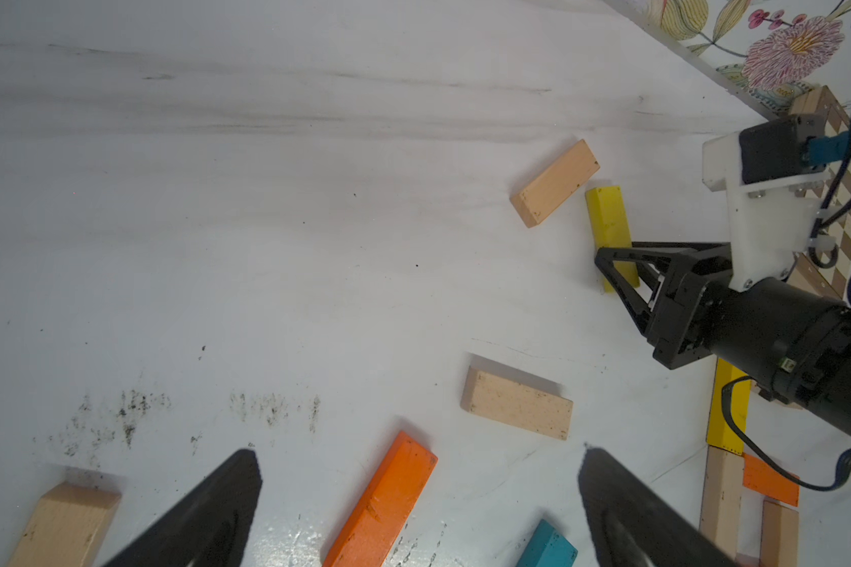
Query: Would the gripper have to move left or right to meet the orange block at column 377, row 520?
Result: left
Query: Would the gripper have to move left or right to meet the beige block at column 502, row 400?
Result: right
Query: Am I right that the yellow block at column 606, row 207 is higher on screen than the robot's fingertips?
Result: yes
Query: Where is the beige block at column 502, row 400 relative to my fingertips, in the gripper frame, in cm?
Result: 5.9 cm right, 9.9 cm down, 12.1 cm forward
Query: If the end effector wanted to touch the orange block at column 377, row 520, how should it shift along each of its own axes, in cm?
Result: 2.8 cm left, 13.5 cm down, 6.4 cm forward
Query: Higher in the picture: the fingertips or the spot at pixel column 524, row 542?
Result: the fingertips
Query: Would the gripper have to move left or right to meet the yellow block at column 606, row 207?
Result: right
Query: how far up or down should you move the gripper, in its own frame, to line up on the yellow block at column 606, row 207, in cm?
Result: 0.3 cm up
